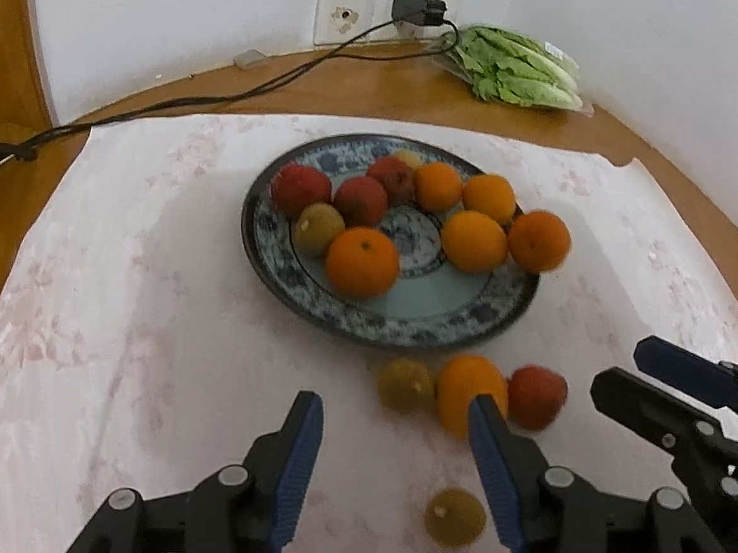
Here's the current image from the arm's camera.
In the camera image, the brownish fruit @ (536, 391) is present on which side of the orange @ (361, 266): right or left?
Right.
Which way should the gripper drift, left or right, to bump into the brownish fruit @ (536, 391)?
Right.
